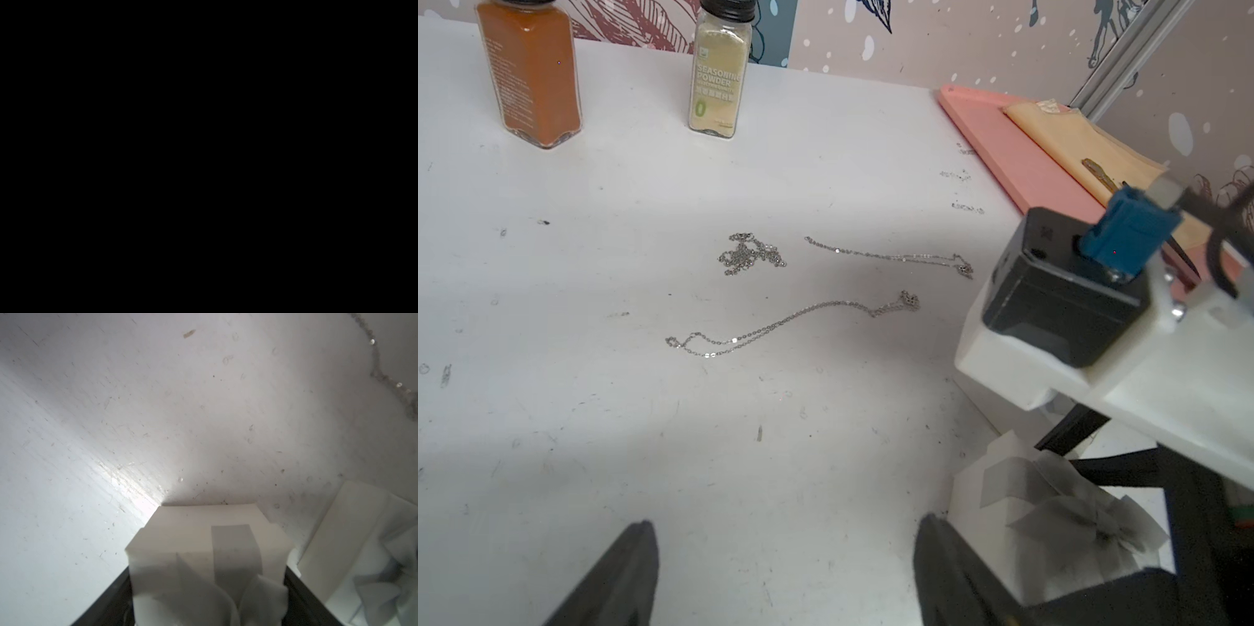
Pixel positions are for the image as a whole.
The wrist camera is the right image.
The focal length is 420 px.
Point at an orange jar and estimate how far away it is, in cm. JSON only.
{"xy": [526, 60], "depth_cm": 27.1}
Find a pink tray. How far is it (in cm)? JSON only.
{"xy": [1010, 158], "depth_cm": 51.6}
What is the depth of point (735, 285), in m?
0.288
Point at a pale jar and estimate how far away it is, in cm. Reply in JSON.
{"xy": [721, 65], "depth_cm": 34.0}
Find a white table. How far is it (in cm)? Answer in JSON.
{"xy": [448, 455], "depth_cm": 18.7}
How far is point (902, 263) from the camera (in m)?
0.350
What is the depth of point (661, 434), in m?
0.216
